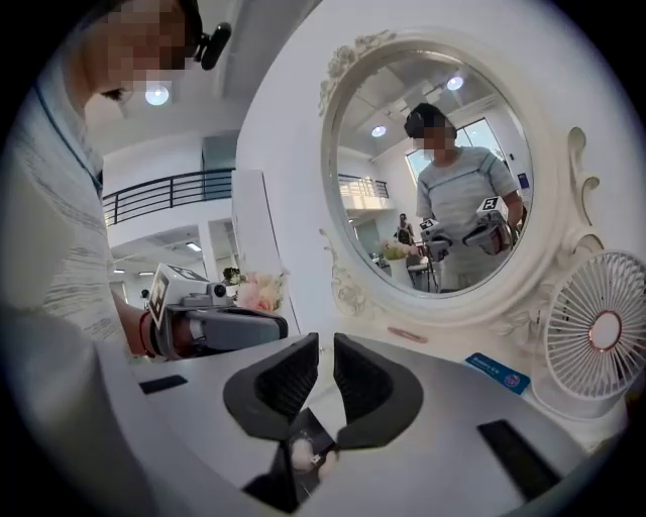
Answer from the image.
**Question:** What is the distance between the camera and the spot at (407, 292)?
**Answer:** Looking through the camera, the spot at (407, 292) is about 32.8cm away.

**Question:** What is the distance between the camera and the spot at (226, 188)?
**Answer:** Looking through the camera, the spot at (226, 188) is about 298.6cm away.

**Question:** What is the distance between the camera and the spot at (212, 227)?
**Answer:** Looking through the camera, the spot at (212, 227) is about 288.9cm away.

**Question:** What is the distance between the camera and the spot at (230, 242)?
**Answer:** Looking through the camera, the spot at (230, 242) is about 308.5cm away.

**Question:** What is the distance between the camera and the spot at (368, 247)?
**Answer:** Looking through the camera, the spot at (368, 247) is about 42.3cm away.

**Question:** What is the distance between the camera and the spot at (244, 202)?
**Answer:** Looking through the camera, the spot at (244, 202) is about 106.6cm away.

